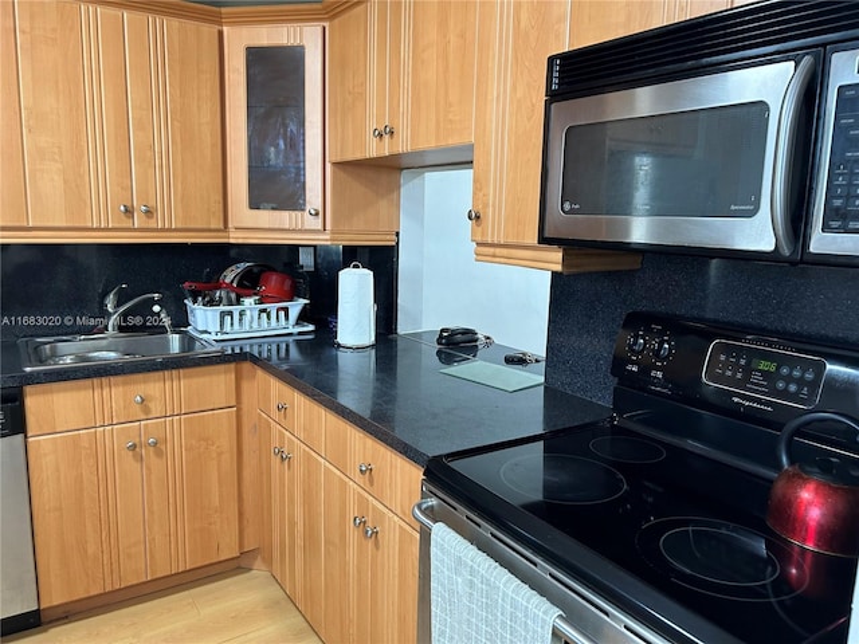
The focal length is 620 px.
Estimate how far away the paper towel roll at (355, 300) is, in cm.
230.9
